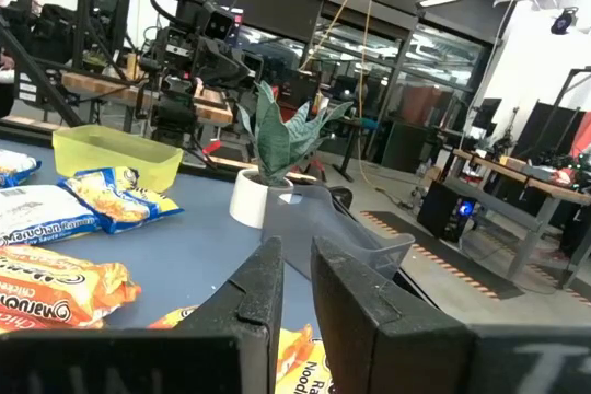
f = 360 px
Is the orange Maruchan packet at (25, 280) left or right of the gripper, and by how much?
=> left 19.0 cm
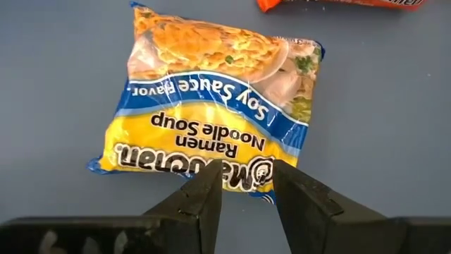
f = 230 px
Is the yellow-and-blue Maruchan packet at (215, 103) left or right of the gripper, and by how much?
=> left 1.7 cm
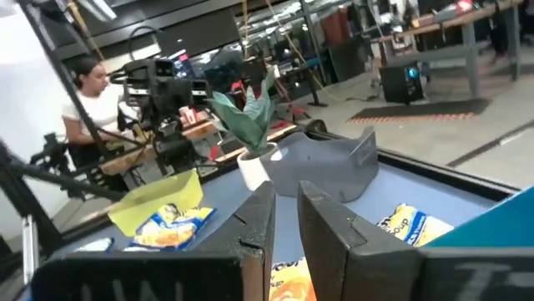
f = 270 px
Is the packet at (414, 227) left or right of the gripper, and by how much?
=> right 14.6 cm
